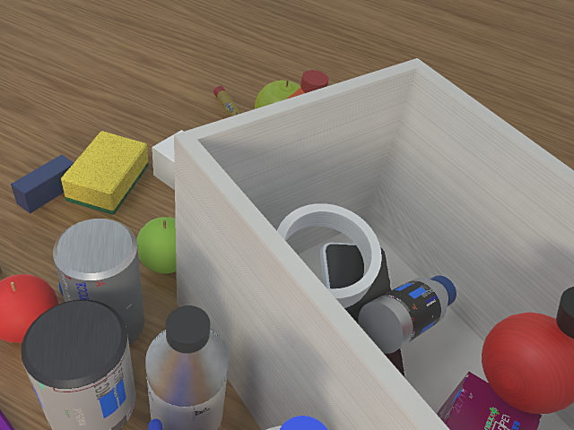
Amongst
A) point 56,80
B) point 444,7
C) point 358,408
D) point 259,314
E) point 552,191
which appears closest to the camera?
point 358,408

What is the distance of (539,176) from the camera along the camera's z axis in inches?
18.06

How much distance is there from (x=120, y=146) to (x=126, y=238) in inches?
9.27

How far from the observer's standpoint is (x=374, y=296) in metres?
0.50

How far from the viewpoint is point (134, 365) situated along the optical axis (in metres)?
0.52

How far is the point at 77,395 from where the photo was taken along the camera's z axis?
1.301ft

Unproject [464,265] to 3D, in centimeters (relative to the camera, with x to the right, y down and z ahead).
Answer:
(18.0, 5.2, 56.7)

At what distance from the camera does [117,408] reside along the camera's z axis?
443 millimetres

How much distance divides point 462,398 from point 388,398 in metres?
0.18

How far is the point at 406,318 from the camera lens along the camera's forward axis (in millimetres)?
450

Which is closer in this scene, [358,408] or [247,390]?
[358,408]

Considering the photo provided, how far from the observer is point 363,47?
0.98 metres

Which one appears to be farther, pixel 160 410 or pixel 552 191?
pixel 552 191

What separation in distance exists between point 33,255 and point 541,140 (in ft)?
2.39

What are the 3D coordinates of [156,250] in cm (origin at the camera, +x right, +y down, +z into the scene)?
(-13.0, 3.5, 55.4)

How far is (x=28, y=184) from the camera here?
608mm

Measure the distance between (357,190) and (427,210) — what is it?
0.262ft
